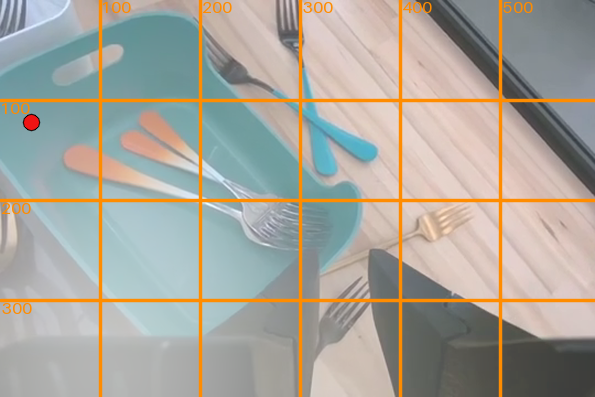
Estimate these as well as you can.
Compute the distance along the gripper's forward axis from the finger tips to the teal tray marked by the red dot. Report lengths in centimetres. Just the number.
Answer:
13.1
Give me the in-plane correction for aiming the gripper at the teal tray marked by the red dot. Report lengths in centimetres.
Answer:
19.0 to the left, 2.3 up
